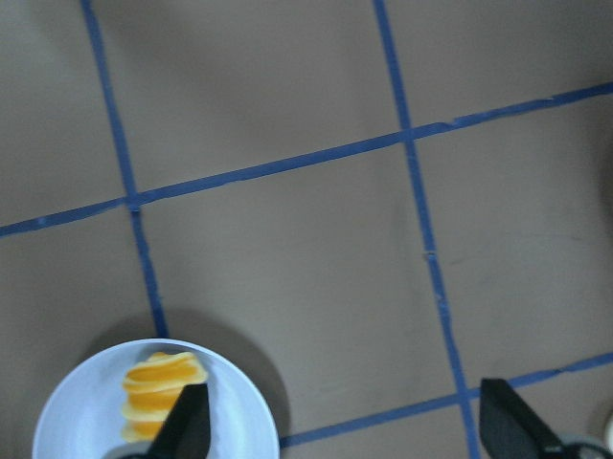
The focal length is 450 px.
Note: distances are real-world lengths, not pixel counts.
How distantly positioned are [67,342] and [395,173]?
319 millimetres

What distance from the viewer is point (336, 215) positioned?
0.388 meters

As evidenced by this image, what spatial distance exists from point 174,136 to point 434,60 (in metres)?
0.233

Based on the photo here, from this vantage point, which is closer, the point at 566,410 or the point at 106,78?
the point at 106,78

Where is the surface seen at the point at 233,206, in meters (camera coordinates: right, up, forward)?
(-0.065, 0.020, 0.384)

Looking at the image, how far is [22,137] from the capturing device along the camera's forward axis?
0.375 meters

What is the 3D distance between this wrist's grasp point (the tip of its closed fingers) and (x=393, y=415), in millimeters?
267

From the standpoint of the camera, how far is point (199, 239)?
1.261ft

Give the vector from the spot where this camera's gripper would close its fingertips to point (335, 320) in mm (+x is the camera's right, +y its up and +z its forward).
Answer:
(12, -23, 231)

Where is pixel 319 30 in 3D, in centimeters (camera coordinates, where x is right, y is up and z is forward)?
(0.9, 17.2, 38.2)

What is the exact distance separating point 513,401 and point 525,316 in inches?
11.95

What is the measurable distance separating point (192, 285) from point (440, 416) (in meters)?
0.248

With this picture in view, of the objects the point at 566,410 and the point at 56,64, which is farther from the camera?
the point at 566,410

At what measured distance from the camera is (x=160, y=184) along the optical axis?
38.1 cm

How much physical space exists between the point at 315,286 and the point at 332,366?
0.073 meters

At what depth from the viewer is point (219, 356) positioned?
35.9 centimetres

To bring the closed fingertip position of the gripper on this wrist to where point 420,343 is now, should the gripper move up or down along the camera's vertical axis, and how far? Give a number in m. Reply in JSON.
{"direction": "down", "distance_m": 0.044}

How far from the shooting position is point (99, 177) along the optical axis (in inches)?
14.93

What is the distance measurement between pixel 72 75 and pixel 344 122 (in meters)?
0.234

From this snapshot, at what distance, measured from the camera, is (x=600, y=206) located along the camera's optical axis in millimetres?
397

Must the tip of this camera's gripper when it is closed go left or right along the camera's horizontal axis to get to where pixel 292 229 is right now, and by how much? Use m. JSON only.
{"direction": "left", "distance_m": 0.026}

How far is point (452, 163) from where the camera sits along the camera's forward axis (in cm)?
39.0

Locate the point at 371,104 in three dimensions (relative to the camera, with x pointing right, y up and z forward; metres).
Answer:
(0.054, 0.108, 0.386)

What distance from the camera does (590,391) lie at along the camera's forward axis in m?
0.402
